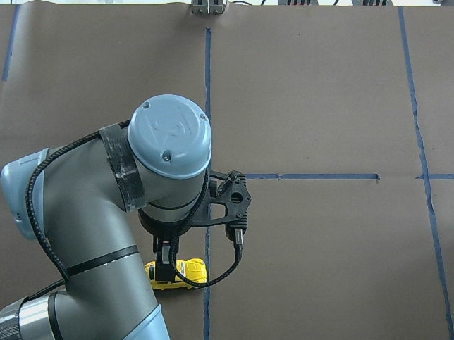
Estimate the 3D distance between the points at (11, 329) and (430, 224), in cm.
70.7
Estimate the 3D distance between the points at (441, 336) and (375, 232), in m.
0.200
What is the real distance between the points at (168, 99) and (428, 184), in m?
0.618
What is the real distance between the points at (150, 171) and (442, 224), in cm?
61.3
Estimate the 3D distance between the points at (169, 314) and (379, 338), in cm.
34.3
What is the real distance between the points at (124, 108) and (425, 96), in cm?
58.9
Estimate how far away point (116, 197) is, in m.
0.454
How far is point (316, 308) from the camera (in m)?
0.816
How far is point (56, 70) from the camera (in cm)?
97.8
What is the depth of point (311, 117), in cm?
94.2
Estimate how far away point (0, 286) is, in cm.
82.2
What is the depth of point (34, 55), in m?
0.982
